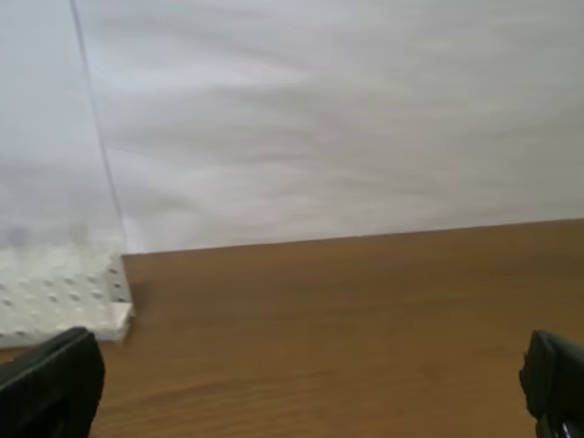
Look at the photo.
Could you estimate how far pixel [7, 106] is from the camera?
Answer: 541 millimetres
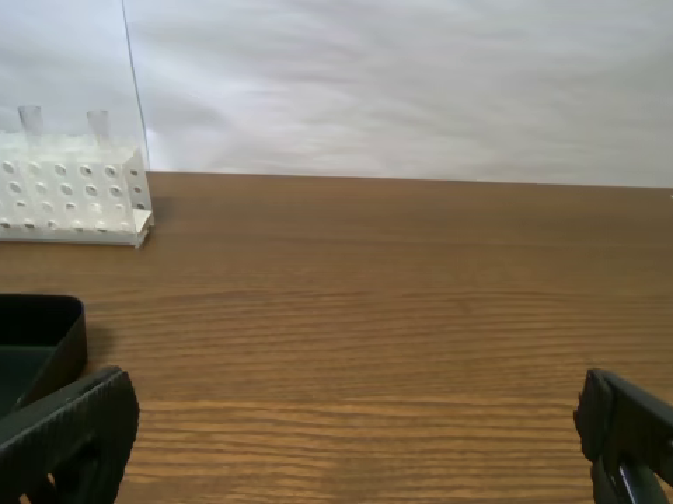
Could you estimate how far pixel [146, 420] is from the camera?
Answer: 291 millimetres
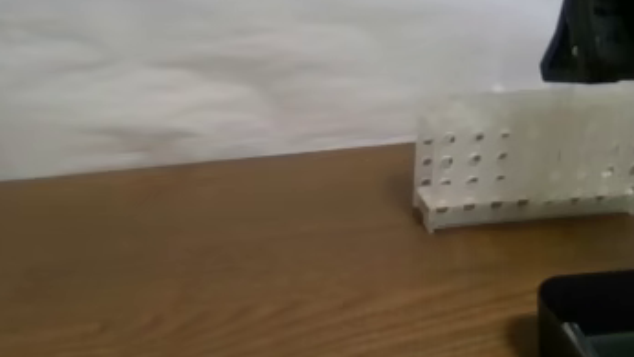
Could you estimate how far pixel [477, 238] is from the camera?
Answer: 483 millimetres
